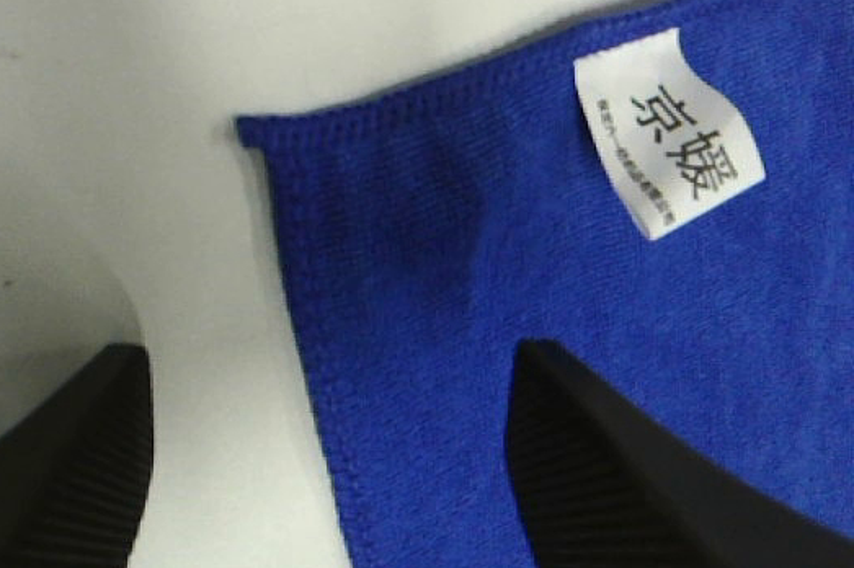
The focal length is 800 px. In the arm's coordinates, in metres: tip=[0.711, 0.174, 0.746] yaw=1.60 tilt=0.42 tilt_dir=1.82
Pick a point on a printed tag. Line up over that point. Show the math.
Printed tag: pixel (678, 150)
Where the gripper would land: (285, 351)
Error right in the picture ≈ 0.069 m
Error up in the picture ≈ 0.033 m
Picture right, in the arm's axes = (cos(yaw), sin(yaw)) = (cos(1.60), sin(1.60)) = (-0.029, 1.000)
Picture up, in the arm's axes = (-sin(yaw), cos(yaw)) = (-1.000, -0.029)
Move = error right × picture right + error up × picture up = 0.069 × (-0.029, 1.000) + 0.033 × (-1.000, -0.029) = (-0.035, 0.068) m
Target = tip + move = (0.711, 0.174) + (-0.035, 0.068) = (0.676, 0.242) m
Distance to move = √((-0.035)² + 0.068²) = 0.076 m
Lined up to begin with (within 0.02 m)? 0.076 ≥ 0.02, so no
